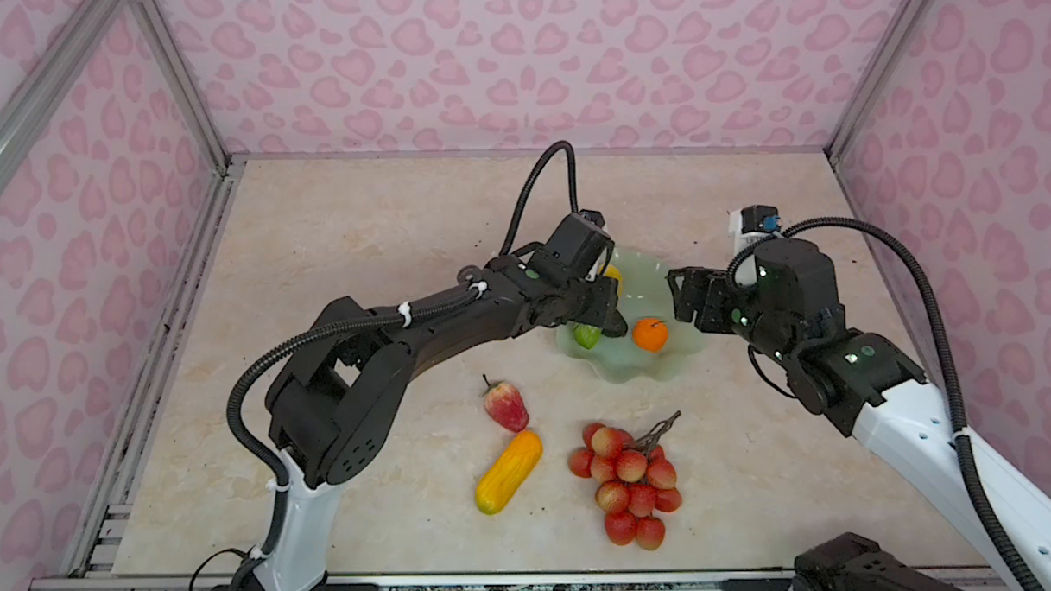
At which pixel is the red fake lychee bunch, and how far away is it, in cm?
(636, 483), 79.6 cm
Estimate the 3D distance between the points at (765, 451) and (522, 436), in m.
0.331
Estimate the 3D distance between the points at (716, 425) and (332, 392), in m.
0.593
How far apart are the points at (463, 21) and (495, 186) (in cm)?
30.3
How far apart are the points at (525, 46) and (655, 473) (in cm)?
68.8
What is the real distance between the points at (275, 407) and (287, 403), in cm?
1.5
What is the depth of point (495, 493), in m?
0.811
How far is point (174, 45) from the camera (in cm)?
106.7
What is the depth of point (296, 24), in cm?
105.8
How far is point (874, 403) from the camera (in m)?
0.522
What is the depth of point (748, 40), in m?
1.087
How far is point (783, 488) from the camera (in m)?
0.845
